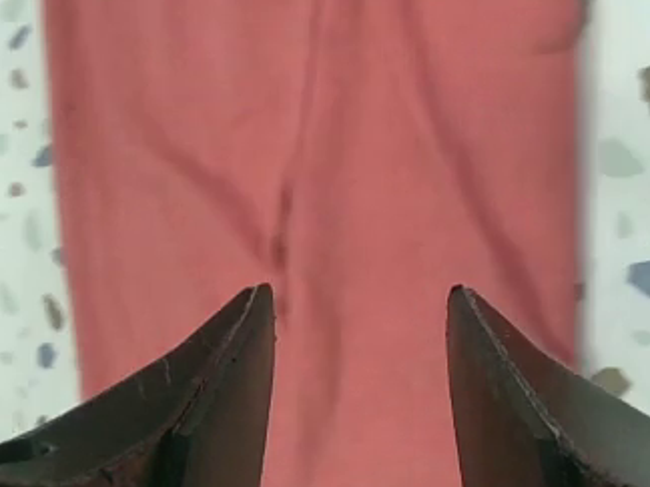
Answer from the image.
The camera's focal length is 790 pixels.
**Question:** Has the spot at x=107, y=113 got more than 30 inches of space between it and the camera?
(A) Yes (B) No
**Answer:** B

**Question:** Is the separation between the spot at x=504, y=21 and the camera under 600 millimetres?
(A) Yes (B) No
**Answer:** A

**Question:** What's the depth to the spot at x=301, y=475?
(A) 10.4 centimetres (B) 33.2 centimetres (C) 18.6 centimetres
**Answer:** B

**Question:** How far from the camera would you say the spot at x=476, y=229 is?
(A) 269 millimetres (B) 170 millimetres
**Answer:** A

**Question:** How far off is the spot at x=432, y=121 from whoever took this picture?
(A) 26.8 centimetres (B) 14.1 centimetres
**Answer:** A

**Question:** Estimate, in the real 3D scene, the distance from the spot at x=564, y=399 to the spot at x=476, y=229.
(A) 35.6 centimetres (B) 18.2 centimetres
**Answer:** B

